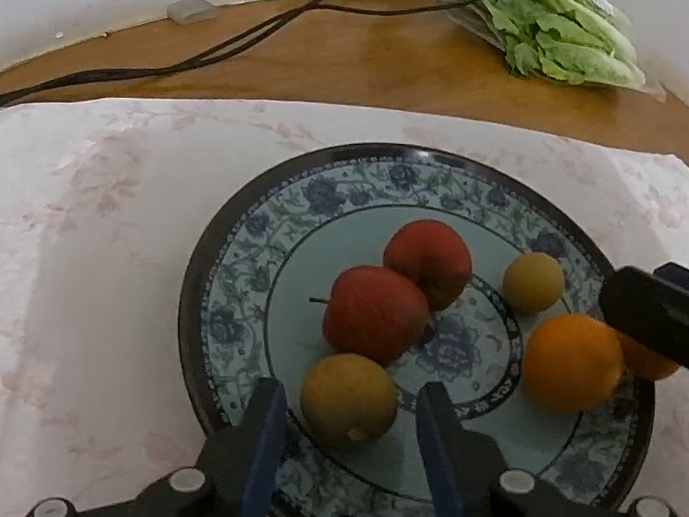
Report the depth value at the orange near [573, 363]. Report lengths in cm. About 13.4 cm.
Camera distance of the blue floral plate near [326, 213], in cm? I'd estimate 18.4 cm.
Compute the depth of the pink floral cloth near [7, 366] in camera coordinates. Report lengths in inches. That's 4.9 in.
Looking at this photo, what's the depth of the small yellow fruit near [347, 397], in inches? Approximately 4.6 in.
